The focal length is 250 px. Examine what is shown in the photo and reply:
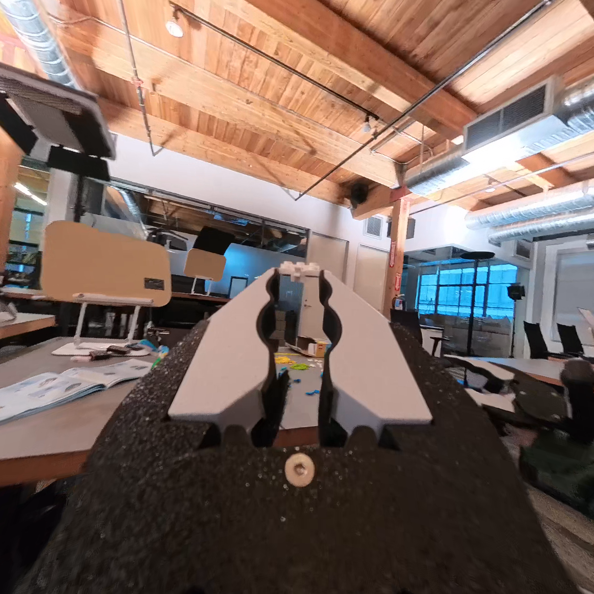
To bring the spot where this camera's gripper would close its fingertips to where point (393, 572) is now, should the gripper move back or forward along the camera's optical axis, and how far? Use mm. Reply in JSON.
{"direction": "back", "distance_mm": 114}

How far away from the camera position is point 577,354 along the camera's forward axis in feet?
9.63

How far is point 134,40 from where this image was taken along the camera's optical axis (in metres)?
2.57

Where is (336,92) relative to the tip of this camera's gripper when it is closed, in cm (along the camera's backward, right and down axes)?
(-279.7, 46.3, -241.0)

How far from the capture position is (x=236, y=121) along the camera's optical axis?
3083 millimetres

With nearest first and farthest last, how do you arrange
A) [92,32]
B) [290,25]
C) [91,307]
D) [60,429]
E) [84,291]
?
[60,429] < [84,291] < [91,307] < [290,25] < [92,32]

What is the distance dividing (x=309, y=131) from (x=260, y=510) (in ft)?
13.56

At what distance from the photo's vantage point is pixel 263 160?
4.43 metres

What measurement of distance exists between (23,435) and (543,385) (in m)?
0.74

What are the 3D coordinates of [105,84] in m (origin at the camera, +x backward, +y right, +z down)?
(-3.243, -2.494, -2.760)

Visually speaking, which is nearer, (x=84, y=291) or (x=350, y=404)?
(x=350, y=404)

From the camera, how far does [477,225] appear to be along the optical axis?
15.645 feet

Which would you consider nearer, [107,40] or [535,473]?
[535,473]

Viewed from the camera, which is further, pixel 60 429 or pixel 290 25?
pixel 290 25

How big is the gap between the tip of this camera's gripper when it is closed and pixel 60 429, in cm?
43.1

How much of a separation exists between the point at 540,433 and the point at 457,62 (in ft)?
11.46

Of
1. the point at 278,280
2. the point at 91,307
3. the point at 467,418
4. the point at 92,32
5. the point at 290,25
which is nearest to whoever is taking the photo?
the point at 467,418

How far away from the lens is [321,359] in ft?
3.34

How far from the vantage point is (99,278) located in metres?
0.75

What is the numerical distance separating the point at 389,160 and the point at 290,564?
191.52 inches

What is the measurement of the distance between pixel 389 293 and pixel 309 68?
3190 mm

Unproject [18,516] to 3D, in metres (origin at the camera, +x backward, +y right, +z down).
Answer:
(-0.533, -0.595, 0.470)

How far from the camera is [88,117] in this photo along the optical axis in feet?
2.27

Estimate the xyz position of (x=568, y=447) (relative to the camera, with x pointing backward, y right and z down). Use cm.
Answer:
(-35.4, 38.6, 21.4)

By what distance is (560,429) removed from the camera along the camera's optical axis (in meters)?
0.36

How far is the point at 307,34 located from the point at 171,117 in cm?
259.2

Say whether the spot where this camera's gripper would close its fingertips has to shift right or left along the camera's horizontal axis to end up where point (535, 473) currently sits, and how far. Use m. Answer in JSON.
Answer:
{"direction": "right", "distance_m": 0.350}
